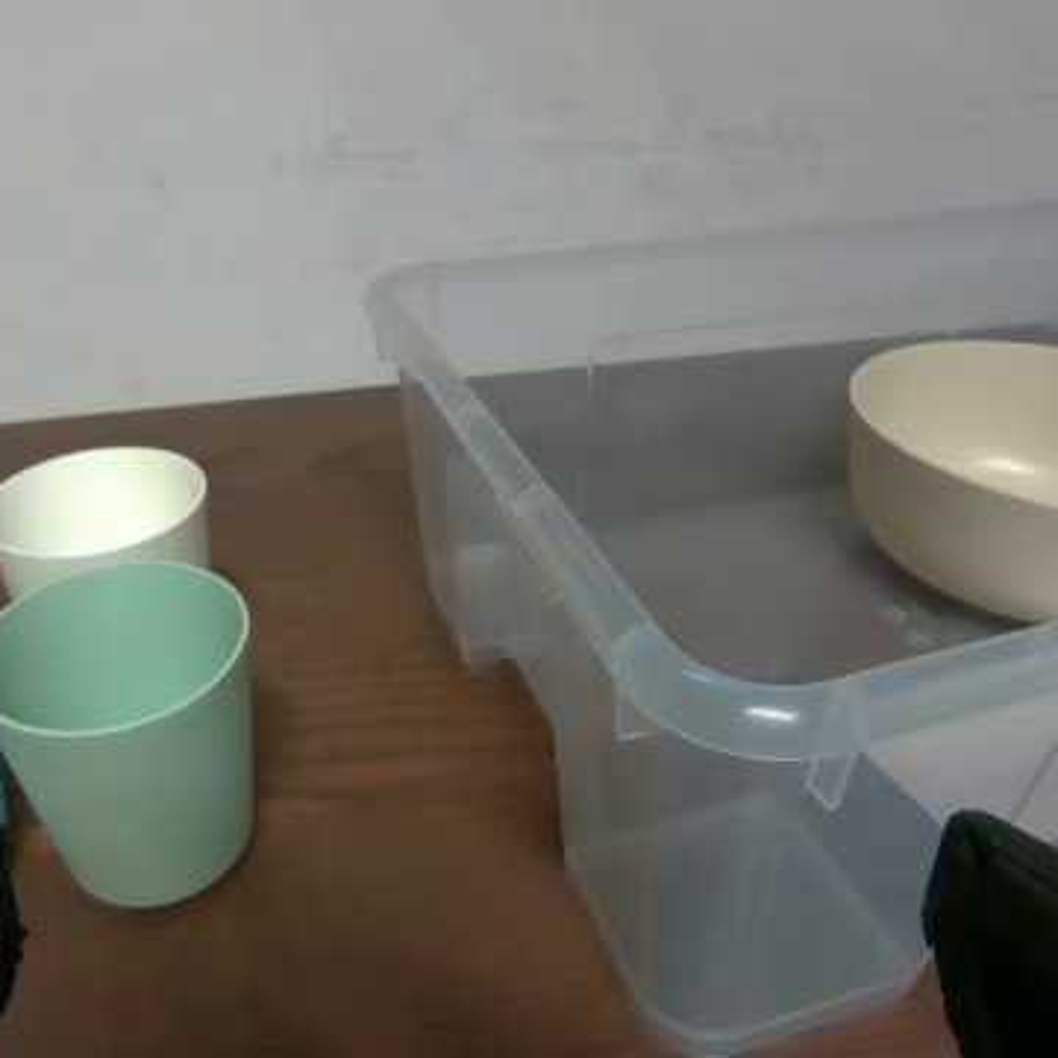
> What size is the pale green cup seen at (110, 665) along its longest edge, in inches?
It comes to about 4.0 inches.
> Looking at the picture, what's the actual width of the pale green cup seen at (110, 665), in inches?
About 2.6 inches.
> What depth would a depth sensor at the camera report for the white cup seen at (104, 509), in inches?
The white cup seen at (104, 509) sits about 14.4 inches away.
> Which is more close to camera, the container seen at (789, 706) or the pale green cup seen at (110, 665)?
The closer one is the container.
